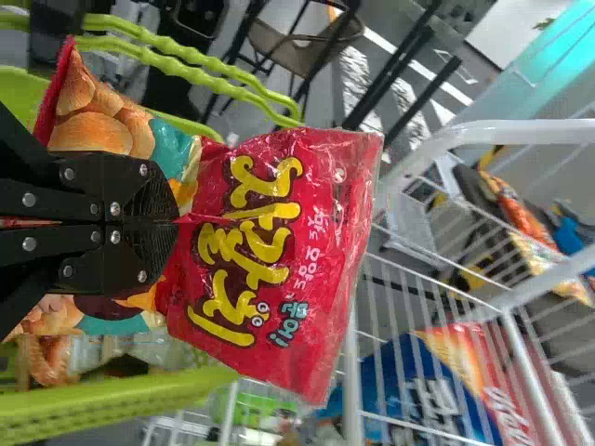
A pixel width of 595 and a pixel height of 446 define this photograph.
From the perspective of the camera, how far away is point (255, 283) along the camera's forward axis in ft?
0.513

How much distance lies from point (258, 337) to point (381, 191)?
0.210 m

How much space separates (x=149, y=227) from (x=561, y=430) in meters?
0.468

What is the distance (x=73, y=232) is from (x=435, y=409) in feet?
1.248

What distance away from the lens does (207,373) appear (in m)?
0.283

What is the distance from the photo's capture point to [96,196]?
0.385 ft

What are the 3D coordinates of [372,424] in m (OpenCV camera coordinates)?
(0.076, 0.220, 0.393)

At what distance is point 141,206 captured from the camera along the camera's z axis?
0.470 feet

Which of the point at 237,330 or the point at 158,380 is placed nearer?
the point at 237,330

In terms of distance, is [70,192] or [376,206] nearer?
[70,192]

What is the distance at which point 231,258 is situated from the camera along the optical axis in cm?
15.8

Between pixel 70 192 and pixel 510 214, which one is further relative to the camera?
pixel 510 214

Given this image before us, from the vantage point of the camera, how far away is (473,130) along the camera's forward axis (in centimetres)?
27.5

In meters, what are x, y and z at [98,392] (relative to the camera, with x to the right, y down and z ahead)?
(-0.132, 0.112, 0.236)

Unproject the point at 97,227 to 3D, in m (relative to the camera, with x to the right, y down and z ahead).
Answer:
(-0.066, 0.002, 0.117)

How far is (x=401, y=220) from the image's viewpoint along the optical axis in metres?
2.210

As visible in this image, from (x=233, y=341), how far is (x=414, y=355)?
0.308 m

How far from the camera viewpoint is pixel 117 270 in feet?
0.414

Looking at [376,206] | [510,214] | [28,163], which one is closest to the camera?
[28,163]

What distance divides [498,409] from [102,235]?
0.410 metres

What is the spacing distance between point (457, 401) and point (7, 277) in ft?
1.304

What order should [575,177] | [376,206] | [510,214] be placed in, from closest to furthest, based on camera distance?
[376,206], [510,214], [575,177]

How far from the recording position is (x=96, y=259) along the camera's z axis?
118 millimetres
